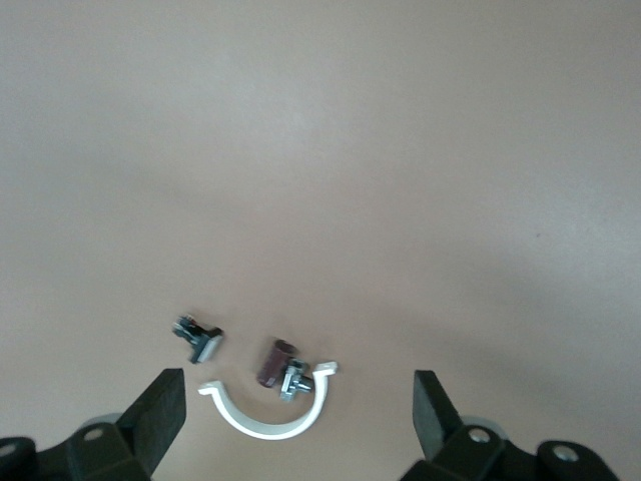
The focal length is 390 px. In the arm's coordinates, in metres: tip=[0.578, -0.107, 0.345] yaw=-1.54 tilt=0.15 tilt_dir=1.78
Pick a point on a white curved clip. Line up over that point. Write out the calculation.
White curved clip: at (241, 421)
Spot straight below the gripper: (355, 261)
Error right in the image ≈ -0.165 m
Error up in the image ≈ -0.230 m
Image right, in the arm's axes = (cos(yaw), sin(yaw)) = (cos(-1.54), sin(-1.54)) = (0.031, -1.000)
Image up, in the arm's axes = (-sin(yaw), cos(yaw)) = (1.000, 0.031)
Move = error right * image right + error up * image up = -0.165 * (0.031, -1.000) + (-0.230) * (1.000, 0.031) = (-0.235, 0.158) m
Goal = tip + move = (0.578, -0.107) + (-0.235, 0.158) = (0.343, 0.051) m
Distance to move = sqrt((-0.235)^2 + 0.158^2) = 0.283 m
Already lined up (within 0.02 m)? 0.283 >= 0.02, so no
